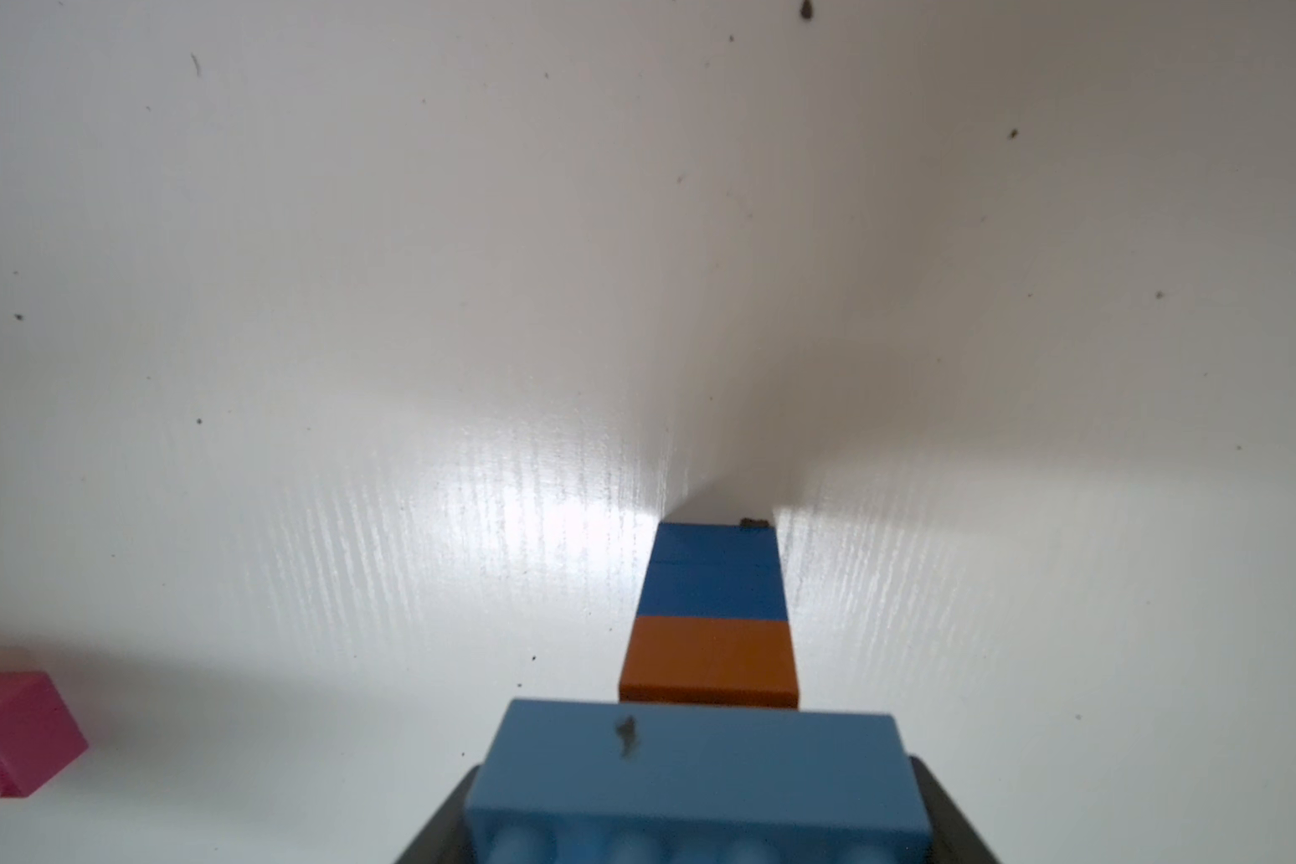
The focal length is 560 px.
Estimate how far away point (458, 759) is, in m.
0.18
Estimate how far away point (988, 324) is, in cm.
13.0
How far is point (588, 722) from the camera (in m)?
0.08
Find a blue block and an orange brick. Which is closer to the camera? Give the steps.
Blue block: at (708, 834), depth ≈ 7.3 cm
Orange brick: at (725, 663), depth ≈ 10.1 cm
Depths: 7.3 < 10.1
Answer: blue block
